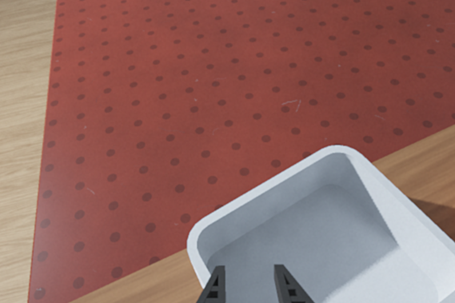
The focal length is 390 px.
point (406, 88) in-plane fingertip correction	right by 142 millimeters, then up by 53 millimeters
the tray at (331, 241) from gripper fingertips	94 millimeters
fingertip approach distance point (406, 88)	172 millimeters
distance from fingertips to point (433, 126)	205 millimeters
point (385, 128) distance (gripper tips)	184 millimeters
